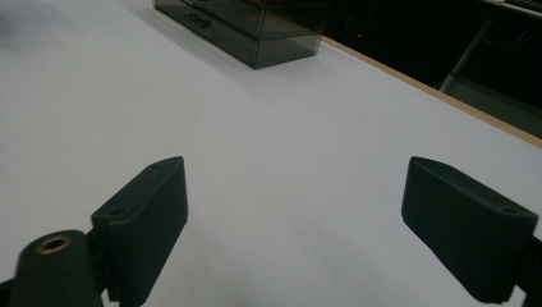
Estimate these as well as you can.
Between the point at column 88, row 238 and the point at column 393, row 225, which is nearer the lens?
The point at column 88, row 238.
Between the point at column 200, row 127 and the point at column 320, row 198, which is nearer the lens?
The point at column 320, row 198.
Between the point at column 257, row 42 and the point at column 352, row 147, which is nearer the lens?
The point at column 352, row 147.
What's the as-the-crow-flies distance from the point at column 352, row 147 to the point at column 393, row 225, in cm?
8.4 centimeters.
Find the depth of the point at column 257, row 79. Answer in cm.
32.1 centimeters.
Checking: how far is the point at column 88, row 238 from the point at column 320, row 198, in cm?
15.7 centimeters.
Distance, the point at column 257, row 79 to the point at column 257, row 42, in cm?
4.2 centimeters.
